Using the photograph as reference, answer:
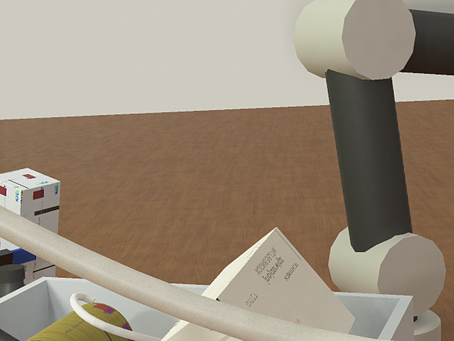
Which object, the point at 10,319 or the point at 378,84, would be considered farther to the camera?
the point at 378,84

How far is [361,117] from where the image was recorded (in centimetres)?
111.3

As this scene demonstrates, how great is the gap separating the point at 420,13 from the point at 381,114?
5.90 inches

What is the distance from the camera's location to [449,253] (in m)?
1.663

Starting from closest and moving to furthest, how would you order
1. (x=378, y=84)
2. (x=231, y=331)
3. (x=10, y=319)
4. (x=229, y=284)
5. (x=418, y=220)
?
(x=231, y=331) → (x=229, y=284) → (x=10, y=319) → (x=378, y=84) → (x=418, y=220)

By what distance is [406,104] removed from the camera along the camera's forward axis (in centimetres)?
503.8

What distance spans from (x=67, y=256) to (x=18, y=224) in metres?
0.023

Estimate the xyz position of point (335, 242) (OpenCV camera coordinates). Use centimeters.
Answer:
(14.9, 9.9, 122.1)

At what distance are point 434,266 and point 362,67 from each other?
0.281 metres

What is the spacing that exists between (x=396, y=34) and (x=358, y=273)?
31.0 cm

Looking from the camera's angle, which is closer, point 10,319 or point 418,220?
point 10,319

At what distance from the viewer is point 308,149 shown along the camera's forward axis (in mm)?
3269

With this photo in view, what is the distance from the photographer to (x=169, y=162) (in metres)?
3.112

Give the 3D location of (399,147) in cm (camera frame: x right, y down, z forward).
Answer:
(22.0, -2.9, 114.0)

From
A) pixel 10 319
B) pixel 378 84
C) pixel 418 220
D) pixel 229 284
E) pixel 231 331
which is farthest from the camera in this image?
pixel 418 220

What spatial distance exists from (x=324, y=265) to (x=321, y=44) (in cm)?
62.1

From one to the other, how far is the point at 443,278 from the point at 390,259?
91 mm

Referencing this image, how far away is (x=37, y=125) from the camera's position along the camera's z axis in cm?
485.6

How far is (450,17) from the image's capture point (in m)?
1.175

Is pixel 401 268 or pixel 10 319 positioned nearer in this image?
pixel 10 319

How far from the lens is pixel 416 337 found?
3.744ft

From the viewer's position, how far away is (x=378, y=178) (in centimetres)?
112.8

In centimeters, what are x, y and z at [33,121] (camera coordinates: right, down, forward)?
(-111.7, -28.5, 515.3)
